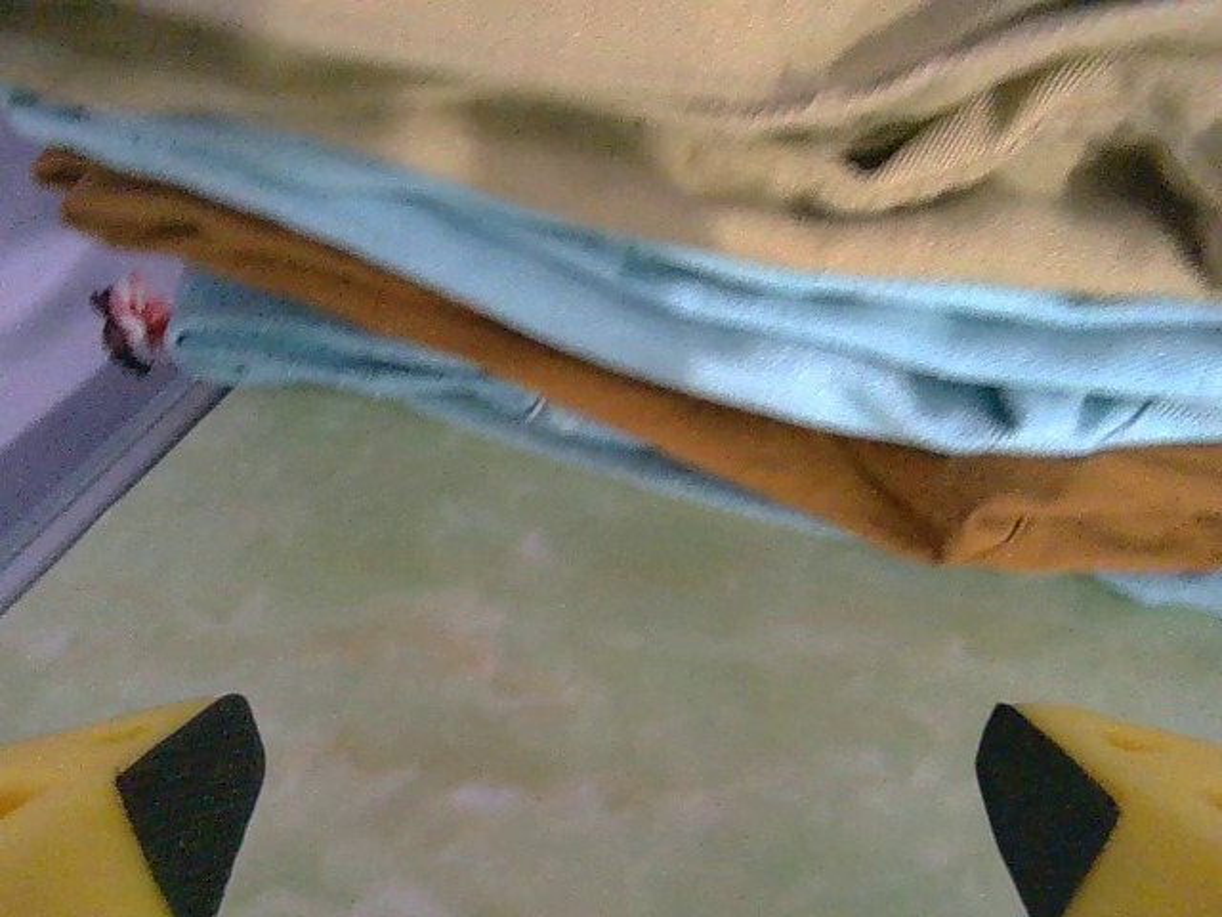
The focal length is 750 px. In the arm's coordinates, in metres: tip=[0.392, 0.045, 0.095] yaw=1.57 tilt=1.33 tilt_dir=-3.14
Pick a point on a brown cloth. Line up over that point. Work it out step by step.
Brown cloth: at (800, 469)
Going straight down, the gripper lands at: (617, 900)
Offset right in the picture ≈ 0.047 m
Offset up in the picture ≈ 0.093 m
Picture right, in the arm's axes = (cos(yaw), sin(yaw)) = (cos(1.57), sin(1.57)) = (0.001, 1.000)
Picture up, in the arm's axes = (-sin(yaw), cos(yaw)) = (-1.000, 0.001)
Move = offset right · picture right + offset up · picture up = 0.047 · (0.001, 1.000) + 0.093 · (-1.000, 0.001) = (-0.093, 0.047) m
Target = tip + move = (0.392, 0.045) + (-0.093, 0.047) = (0.299, 0.092) m
Length of the move = √((-0.093)² + 0.047²) = 0.104 m
Lined up already (within 0.02 m)? 0.104 ≥ 0.02, so no
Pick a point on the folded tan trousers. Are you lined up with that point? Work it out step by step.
Folded tan trousers: at (478, 117)
Going straight down, the gripper lands at: (617, 900)
Offset right in the picture ≈ -0.030 m
Offset up in the picture ≈ 0.109 m
Picture right, in the arm's axes = (cos(yaw), sin(yaw)) = (cos(1.57), sin(1.57)) = (0.001, 1.000)
Picture up, in the arm's axes = (-sin(yaw), cos(yaw)) = (-1.000, 0.001)
Move = offset right · picture right + offset up · picture up = -0.030 · (0.001, 1.000) + 0.109 · (-1.000, 0.001) = (-0.109, -0.030) m
Target = tip + move = (0.392, 0.045) + (-0.109, -0.030) = (0.283, 0.015) m
Length of the move = √((-0.109)² + (-0.030)²) = 0.113 m
Lined up (within 0.02 m)? 0.113 ≥ 0.02, so no
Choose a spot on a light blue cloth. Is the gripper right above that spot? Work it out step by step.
Light blue cloth: at (764, 335)
Going straight down, the gripper lands at: (617, 900)
Offset right in the picture ≈ 0.032 m
Offset up in the picture ≈ 0.096 m
Picture right, in the arm's axes = (cos(yaw), sin(yaw)) = (cos(1.57), sin(1.57)) = (0.001, 1.000)
Picture up, in the arm's axes = (-sin(yaw), cos(yaw)) = (-1.000, 0.001)
Move = offset right · picture right + offset up · picture up = 0.032 · (0.001, 1.000) + 0.096 · (-1.000, 0.001) = (-0.096, 0.032) m
Target = tip + move = (0.392, 0.045) + (-0.096, 0.032) = (0.296, 0.077) m
Length of the move = √((-0.096)² + 0.032²) = 0.101 m
Lined up (within 0.02 m)? 0.101 ≥ 0.02, so no
